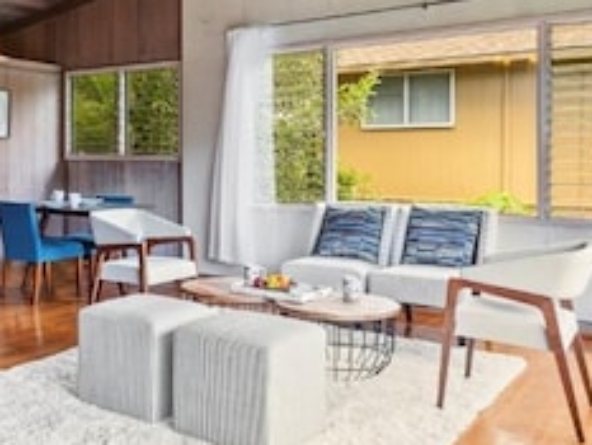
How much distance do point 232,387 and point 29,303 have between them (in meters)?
3.21

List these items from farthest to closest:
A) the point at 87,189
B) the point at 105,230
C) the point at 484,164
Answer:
the point at 87,189, the point at 484,164, the point at 105,230

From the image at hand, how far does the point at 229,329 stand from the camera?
3.17m

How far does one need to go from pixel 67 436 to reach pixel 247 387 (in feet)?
2.60

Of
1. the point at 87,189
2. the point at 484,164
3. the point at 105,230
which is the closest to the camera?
the point at 105,230

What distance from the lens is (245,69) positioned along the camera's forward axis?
255 inches

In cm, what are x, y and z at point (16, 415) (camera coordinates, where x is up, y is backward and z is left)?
(-87, -325, 126)

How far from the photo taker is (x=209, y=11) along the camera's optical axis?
669 cm

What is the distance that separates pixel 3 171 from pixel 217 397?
5100 mm

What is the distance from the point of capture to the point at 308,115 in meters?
6.45

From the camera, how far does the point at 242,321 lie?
330cm

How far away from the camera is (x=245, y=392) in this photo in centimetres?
303

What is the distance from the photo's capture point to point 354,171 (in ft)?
21.4

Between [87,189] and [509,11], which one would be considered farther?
[87,189]

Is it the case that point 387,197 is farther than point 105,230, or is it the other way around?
point 387,197

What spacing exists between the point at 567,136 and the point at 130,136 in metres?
3.98

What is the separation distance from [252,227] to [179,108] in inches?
57.0

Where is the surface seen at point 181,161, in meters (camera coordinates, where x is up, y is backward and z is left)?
(0.58, -7.00, 1.11)

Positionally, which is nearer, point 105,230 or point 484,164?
point 105,230

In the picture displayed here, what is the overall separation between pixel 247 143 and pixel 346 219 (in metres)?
1.34

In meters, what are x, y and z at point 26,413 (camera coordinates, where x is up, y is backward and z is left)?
(-0.87, -3.29, 1.23)

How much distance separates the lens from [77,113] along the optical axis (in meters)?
7.76

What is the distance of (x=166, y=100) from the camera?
23.7 ft
